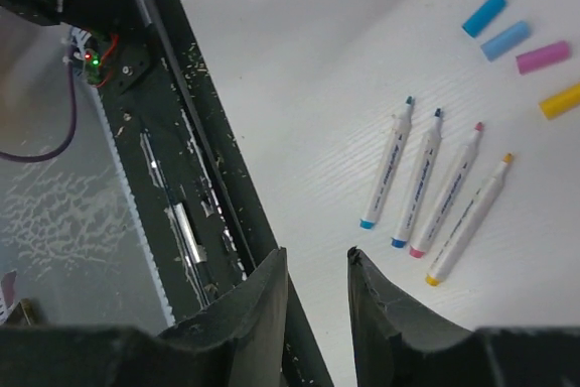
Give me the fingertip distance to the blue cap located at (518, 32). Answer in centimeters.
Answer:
23.0
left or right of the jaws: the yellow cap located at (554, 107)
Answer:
right
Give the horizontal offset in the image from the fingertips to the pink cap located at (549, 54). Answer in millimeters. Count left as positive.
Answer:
-155
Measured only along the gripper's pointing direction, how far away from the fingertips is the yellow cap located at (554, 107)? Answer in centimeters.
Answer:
13.6
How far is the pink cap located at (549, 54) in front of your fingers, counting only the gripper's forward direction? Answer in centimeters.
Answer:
16.3
